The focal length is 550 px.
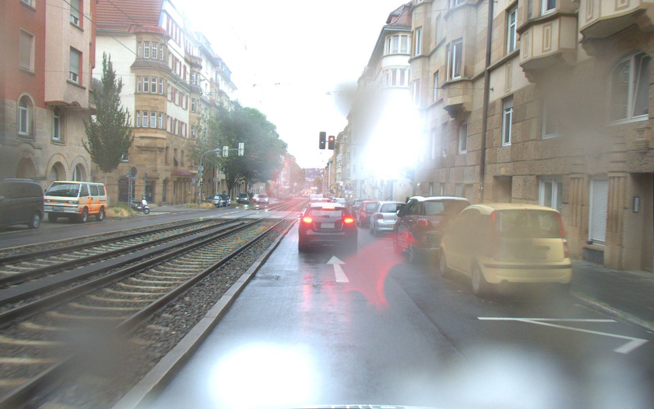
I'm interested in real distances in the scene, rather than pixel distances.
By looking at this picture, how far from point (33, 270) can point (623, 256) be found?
12943mm

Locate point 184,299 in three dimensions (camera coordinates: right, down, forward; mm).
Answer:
(-2286, 1446, 8523)

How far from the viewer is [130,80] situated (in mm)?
54878

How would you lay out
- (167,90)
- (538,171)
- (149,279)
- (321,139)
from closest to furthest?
(149,279), (538,171), (321,139), (167,90)

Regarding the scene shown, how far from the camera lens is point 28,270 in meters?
11.4

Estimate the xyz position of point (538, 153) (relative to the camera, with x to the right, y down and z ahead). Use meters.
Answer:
(6.58, -1.45, 17.58)

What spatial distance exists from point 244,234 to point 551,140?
1368cm

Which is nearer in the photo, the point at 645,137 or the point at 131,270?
the point at 131,270

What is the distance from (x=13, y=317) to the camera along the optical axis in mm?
6619

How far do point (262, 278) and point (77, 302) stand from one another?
11.8ft

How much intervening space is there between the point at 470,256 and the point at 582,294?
1.85 meters

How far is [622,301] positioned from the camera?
27.4 ft

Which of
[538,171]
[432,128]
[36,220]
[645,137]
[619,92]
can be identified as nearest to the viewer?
[645,137]

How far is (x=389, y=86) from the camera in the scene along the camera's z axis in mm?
55646

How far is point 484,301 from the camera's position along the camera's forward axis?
346 inches

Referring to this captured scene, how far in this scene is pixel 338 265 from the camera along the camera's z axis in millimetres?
12985

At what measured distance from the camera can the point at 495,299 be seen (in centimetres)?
890

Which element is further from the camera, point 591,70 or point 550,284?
point 591,70

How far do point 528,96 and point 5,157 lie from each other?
25.4 metres

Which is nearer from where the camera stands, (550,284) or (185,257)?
(550,284)

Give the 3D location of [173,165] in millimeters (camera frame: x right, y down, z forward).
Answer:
(-17708, -3738, 61161)

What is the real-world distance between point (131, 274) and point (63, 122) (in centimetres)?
2778

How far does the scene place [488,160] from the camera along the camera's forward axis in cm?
2268
